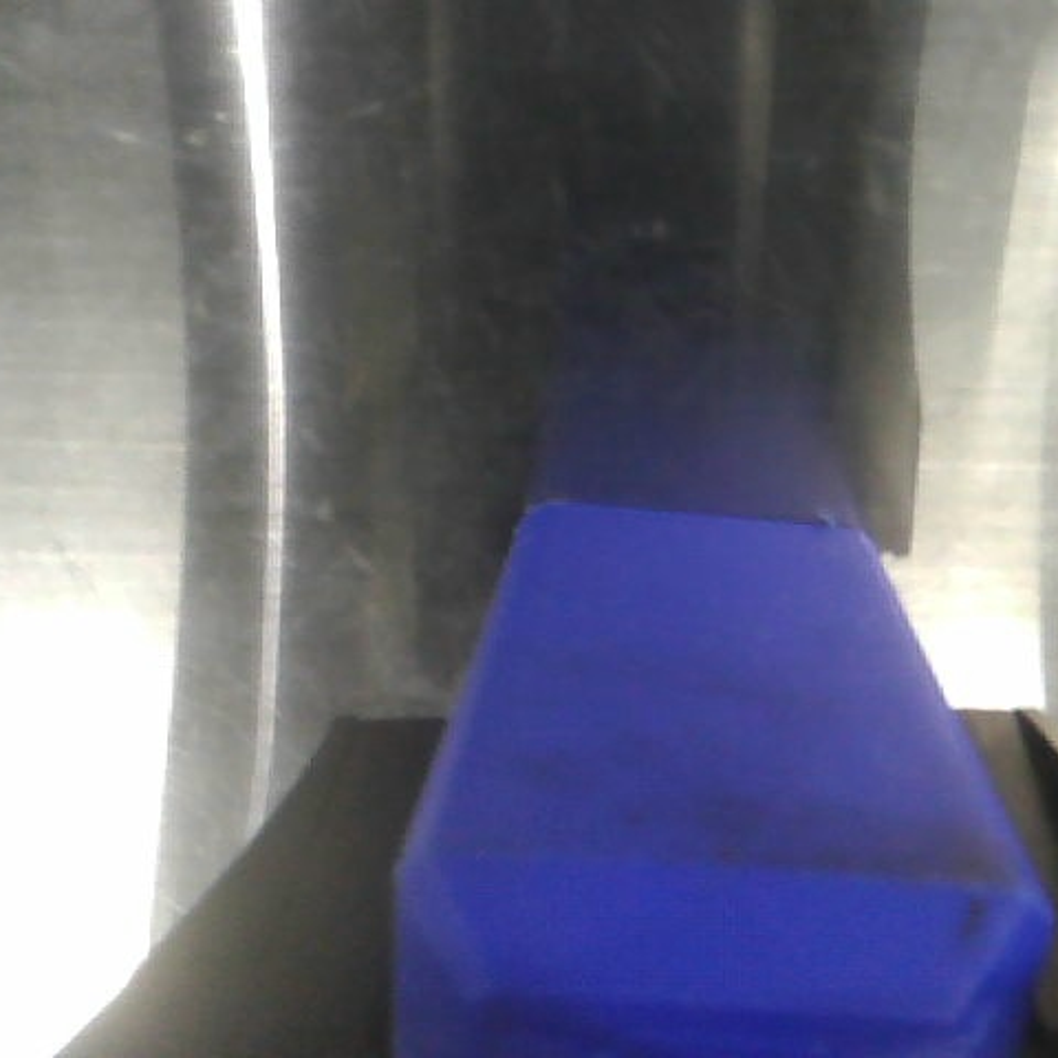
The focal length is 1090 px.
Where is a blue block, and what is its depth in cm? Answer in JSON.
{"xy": [710, 832], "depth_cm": 6.6}
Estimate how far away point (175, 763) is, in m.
0.142
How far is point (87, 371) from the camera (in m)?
0.126
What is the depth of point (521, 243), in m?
0.123
